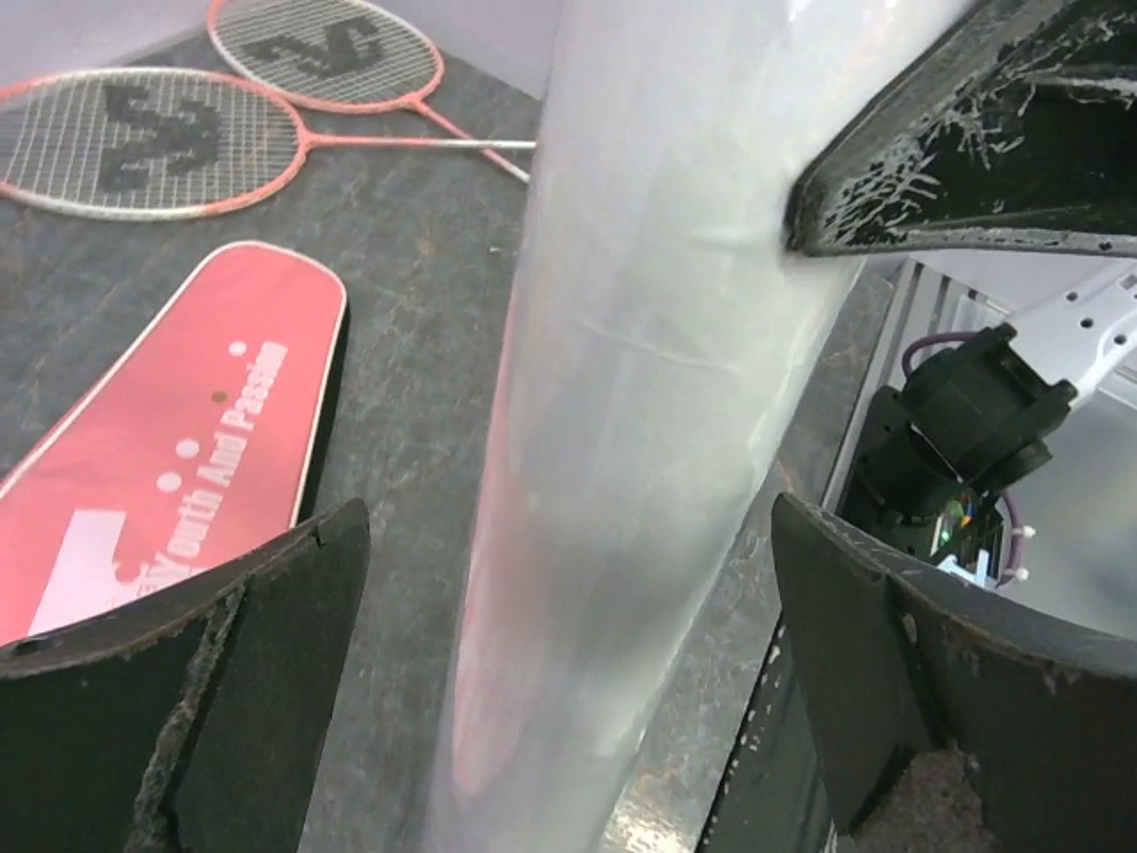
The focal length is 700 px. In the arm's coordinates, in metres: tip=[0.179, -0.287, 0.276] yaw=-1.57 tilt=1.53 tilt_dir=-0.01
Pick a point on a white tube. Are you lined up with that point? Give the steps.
White tube: at (665, 336)
Going straight down, the gripper lands at: (571, 516)
Error right in the image ~ 0.006 m
Error up in the image ~ 0.007 m
Image right, in the arm's axes = (cos(yaw), sin(yaw)) = (cos(-1.57), sin(-1.57)) = (0.001, -1.000)
Image up, in the arm's axes = (-sin(yaw), cos(yaw)) = (1.000, 0.001)
Move = error right * image right + error up * image up = 0.006 * (0.001, -1.000) + 0.007 * (1.000, 0.001) = (0.007, -0.006) m
New position = tip + move = (0.179, -0.287) + (0.007, -0.006) = (0.186, -0.293) m
Length of the move = sqrt(0.007**2 + (-0.006)**2) = 0.009 m
Lined up (within 0.02 m)? 0.009 < 0.02, so yes
